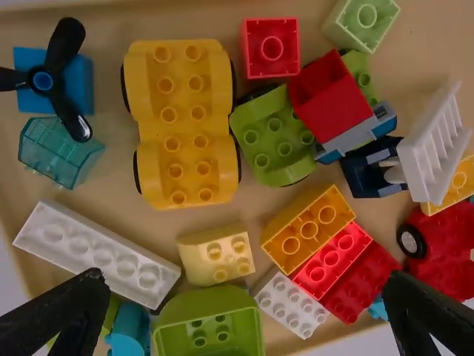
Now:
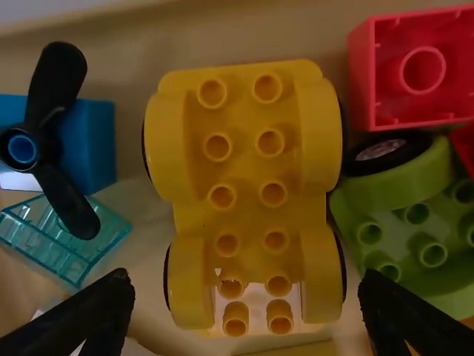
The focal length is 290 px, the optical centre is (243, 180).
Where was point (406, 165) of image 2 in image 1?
[264, 95]
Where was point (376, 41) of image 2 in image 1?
[248, 31]
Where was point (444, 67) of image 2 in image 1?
[282, 47]
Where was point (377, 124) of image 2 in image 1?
[251, 74]
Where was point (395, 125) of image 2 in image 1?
[260, 76]
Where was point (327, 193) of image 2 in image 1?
[228, 115]
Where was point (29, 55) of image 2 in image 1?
[31, 25]
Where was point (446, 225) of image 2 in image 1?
[290, 132]
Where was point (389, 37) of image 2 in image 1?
[255, 30]
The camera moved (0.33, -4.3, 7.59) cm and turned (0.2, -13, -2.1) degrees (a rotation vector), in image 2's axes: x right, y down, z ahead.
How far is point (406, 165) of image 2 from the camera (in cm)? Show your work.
Match in image 1: (264, 95)
Lens distortion: small
With the camera's turn undone = (264, 95) rotated by (-0.2, 13, 2.1) degrees = (336, 94)
Parallax in y = 94 - 165 = -71 px
Pixels from centre = 94 - 180 = -86 px
Depth = (focal length * move down - pixels from centre * move ahead) / parallax = (290 * (-4.3) - (-86) * 7.59) / (-71) = (-1247 - (-652.74)) / (-71) = -594.26 / (-71) = 8.4 cm
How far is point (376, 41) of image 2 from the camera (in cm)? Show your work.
Match in image 1: (248, 31)
Lens distortion: small
With the camera's turn undone = (248, 31) rotated by (-0.2, 13, 2.1) degrees = (321, 29)
Parallax in x = 321 - 376 = -55 px
Pixels from centre = 321 - 243 = 78 px
Depth = (focal length * move right - pixels from centre * move ahead) / parallax = (290 * 0.33 - 78 * 7.59) / (-55) = (95.7 - 592.02) / (-55) = -496.32 / (-55) = 9.0 cm
